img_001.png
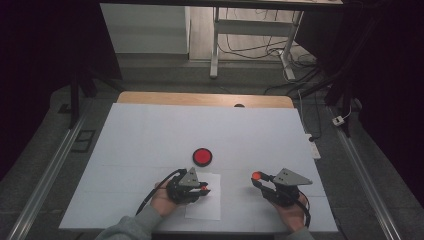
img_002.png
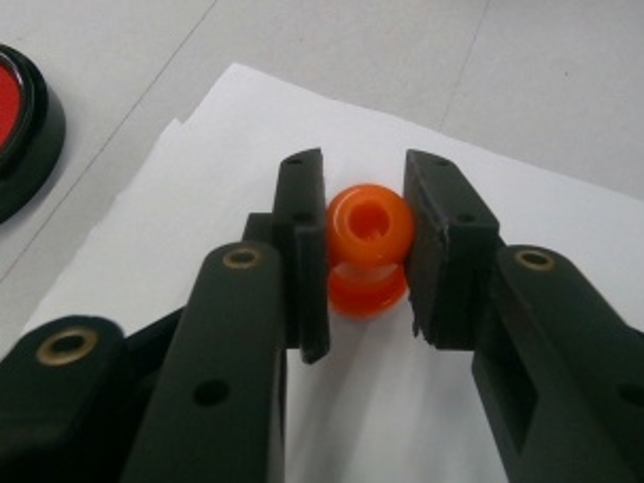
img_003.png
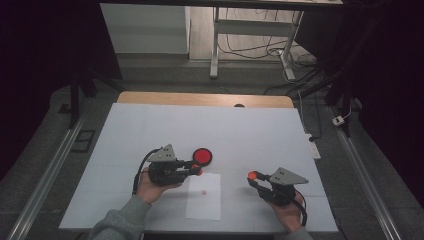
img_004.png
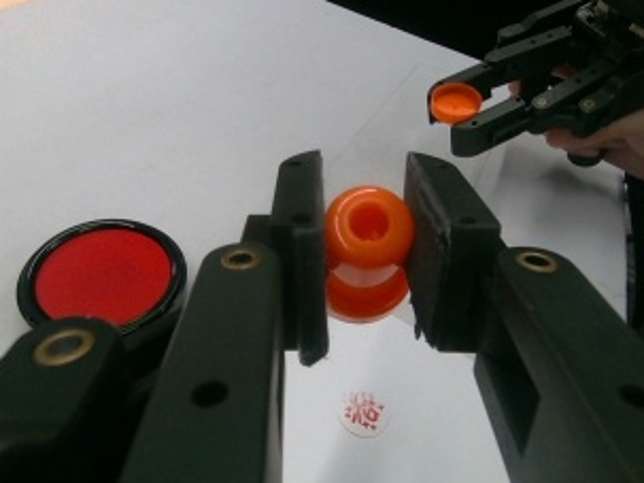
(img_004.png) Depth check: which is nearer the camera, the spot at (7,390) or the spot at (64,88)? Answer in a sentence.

From the camera's viewpoint, the closer of the spot at (7,390) and the spot at (64,88) is the spot at (7,390).

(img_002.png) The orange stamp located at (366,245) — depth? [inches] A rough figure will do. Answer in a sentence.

The orange stamp located at (366,245) appears at a camera distance of 4 in.

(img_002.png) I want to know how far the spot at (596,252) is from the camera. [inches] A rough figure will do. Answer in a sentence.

The camera sees the spot at (596,252) at a depth of 5 in.

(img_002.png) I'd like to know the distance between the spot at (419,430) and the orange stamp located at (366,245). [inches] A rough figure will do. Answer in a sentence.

The distance from the spot at (419,430) to the orange stamp located at (366,245) is 2 in.

